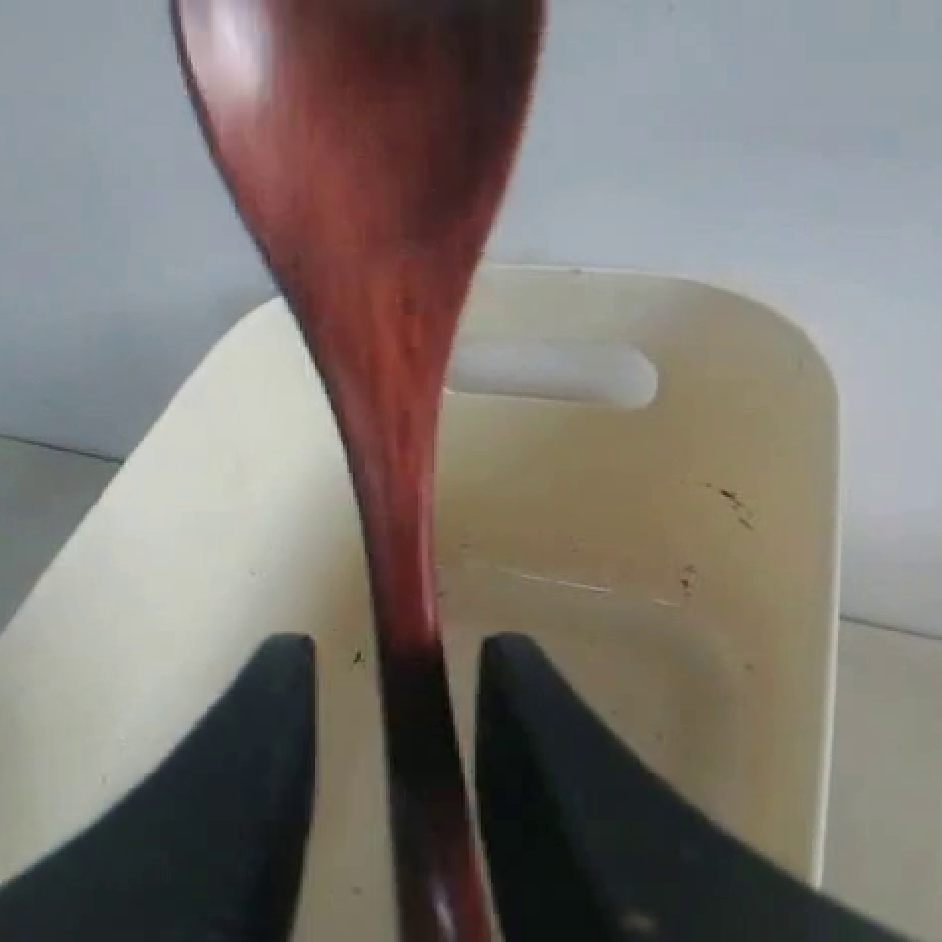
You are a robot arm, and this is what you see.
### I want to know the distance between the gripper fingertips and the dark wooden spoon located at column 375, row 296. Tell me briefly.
About 2.1 inches straight-line.

